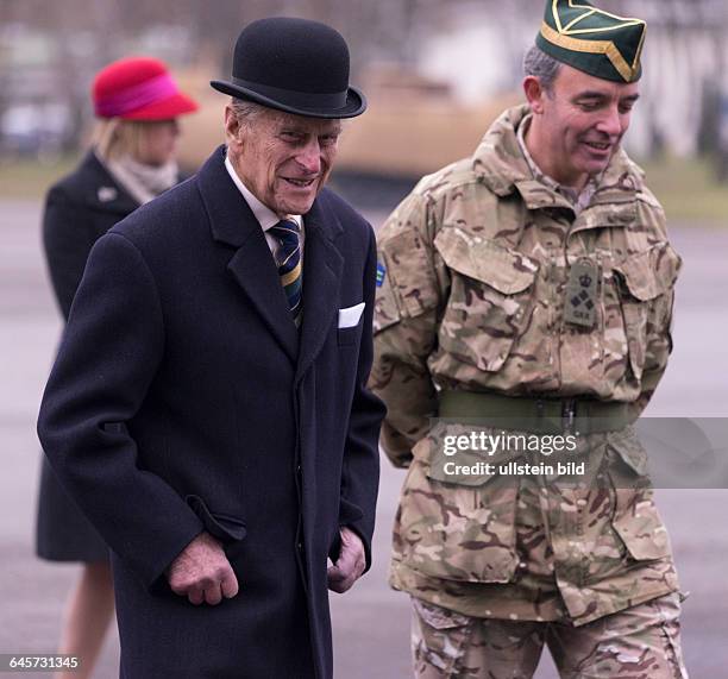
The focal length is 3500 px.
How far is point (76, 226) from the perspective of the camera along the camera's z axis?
10812 mm

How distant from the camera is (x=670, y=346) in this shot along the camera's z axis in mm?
8695

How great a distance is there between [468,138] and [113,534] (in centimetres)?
4870

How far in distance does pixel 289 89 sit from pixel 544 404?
6.43ft

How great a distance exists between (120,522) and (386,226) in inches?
97.3

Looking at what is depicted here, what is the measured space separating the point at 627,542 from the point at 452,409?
1.73ft

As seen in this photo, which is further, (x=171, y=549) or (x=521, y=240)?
(x=521, y=240)

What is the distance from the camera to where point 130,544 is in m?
6.20

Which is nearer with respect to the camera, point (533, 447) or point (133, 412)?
point (133, 412)

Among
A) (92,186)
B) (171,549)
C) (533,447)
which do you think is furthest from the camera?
(92,186)

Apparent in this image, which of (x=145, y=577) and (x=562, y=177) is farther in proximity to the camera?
(x=562, y=177)

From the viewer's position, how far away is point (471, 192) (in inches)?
324

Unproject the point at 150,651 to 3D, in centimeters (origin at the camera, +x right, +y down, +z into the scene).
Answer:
(-39, 56, 635)

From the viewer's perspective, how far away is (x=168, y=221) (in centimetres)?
632

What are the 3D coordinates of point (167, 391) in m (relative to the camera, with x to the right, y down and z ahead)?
(-0.35, 0.09, 6.31)

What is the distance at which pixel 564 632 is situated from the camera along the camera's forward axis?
322 inches

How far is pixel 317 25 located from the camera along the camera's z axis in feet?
21.2

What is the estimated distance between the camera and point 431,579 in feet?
26.8

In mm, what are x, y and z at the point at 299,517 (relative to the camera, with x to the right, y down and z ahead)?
(-120, 330, 6473)

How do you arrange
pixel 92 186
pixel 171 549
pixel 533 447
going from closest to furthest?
pixel 171 549 < pixel 533 447 < pixel 92 186

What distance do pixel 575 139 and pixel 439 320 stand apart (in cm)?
60

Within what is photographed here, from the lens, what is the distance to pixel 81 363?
20.4 ft

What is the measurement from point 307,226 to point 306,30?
518 mm
